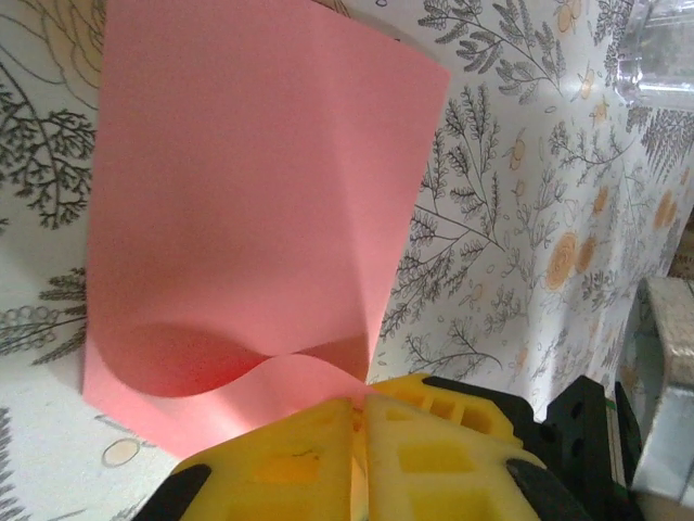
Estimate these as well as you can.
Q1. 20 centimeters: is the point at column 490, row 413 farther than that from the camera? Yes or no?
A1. No.

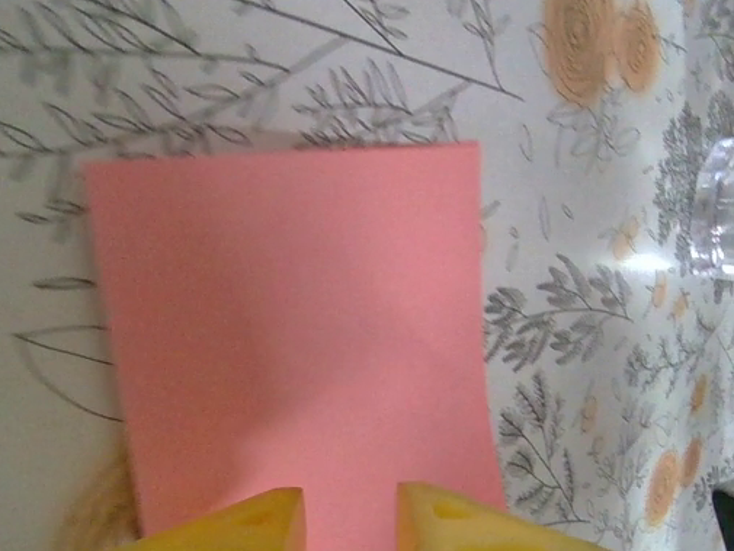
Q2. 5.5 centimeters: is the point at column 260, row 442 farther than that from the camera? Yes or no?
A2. Yes.

